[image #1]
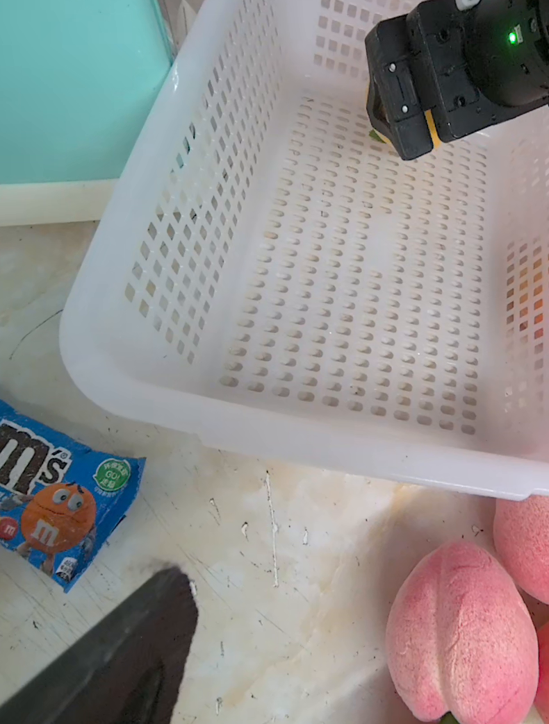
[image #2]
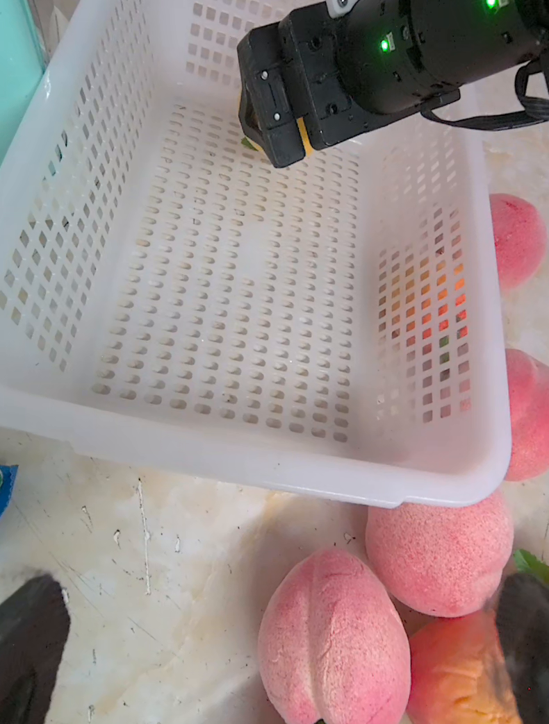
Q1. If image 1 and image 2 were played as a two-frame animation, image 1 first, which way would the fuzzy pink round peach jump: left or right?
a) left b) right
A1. a

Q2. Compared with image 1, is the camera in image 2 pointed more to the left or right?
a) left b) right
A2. b

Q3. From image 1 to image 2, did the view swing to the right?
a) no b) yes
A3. b

